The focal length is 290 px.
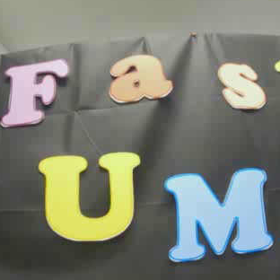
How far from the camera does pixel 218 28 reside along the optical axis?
277.7cm

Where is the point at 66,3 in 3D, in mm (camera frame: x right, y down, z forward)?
(-647, -1590, 2524)

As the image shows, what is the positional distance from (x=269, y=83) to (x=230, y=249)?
693 mm

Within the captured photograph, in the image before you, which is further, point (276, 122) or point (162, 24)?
point (162, 24)

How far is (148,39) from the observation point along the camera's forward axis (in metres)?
1.18

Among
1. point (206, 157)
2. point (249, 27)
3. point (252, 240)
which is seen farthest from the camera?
point (249, 27)

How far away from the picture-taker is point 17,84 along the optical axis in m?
1.13

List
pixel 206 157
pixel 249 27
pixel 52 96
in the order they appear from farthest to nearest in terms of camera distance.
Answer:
pixel 249 27 → pixel 52 96 → pixel 206 157

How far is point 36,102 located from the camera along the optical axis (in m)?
1.08

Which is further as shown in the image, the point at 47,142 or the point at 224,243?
the point at 47,142

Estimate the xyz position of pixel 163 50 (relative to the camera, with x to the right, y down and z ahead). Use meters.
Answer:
(0.113, -0.417, 1.135)

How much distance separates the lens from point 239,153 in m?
0.92

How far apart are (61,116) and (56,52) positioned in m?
0.39

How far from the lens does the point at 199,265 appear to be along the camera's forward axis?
79.4 cm

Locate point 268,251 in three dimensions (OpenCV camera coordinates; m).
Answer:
(0.424, 0.371, 0.775)

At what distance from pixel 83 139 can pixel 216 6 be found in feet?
7.72

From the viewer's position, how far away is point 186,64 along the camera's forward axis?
3.601ft

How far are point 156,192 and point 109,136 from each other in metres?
0.27

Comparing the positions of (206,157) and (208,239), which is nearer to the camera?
(208,239)

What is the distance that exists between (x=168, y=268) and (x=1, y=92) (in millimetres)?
1023

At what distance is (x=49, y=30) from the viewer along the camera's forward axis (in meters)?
2.88

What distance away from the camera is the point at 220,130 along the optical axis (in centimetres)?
96.2

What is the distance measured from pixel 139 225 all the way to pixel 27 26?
2.88 m
